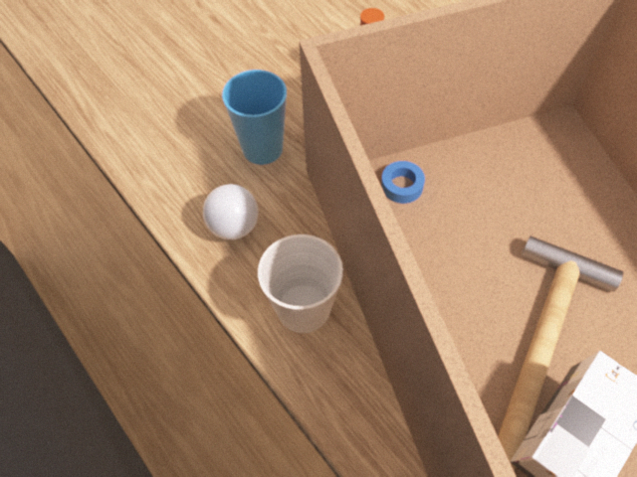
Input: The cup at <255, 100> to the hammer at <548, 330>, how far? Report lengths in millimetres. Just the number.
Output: 455
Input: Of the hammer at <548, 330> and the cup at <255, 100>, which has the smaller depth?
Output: hammer
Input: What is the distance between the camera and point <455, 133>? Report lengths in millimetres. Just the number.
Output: 858
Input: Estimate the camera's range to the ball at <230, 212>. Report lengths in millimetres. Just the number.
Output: 738
